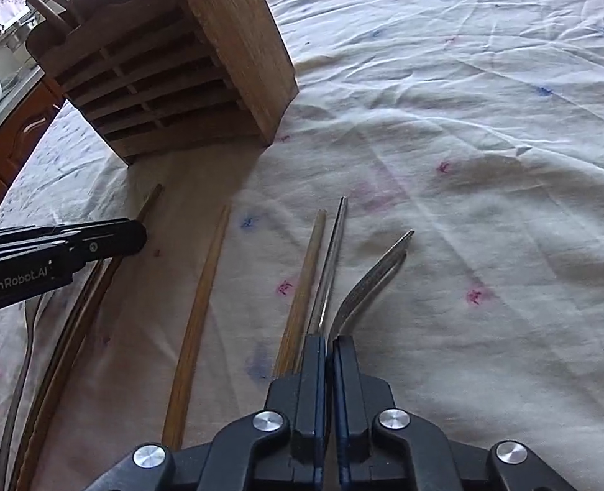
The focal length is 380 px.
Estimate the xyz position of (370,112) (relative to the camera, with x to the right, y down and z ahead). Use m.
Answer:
(0.037, -0.074, 0.200)

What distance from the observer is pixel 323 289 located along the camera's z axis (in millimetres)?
149

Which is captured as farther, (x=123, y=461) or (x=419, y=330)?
(x=419, y=330)

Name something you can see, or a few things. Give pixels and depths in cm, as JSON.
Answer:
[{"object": "metal fork", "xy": [377, 268], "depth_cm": 14.2}, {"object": "metal chopstick", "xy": [335, 248], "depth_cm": 15.8}, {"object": "slatted wooden utensil holder", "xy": [185, 68], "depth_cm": 18.5}]

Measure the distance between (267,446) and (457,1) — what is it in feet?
1.067

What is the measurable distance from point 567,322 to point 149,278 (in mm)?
191

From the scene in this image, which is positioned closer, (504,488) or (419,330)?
(504,488)

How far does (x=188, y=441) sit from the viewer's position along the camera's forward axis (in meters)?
0.133

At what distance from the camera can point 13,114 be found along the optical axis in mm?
896

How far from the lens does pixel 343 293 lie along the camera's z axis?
0.474 feet

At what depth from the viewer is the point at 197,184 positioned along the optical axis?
222 mm

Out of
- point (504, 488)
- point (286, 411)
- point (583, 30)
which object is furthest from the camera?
point (583, 30)

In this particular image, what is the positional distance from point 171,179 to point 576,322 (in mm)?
232

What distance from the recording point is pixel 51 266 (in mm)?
135

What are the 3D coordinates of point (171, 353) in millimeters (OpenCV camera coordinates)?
(-59, 48, 160)

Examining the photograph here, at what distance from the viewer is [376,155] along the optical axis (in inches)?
7.03

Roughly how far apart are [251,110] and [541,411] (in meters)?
0.195

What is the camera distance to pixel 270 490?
0.068 meters
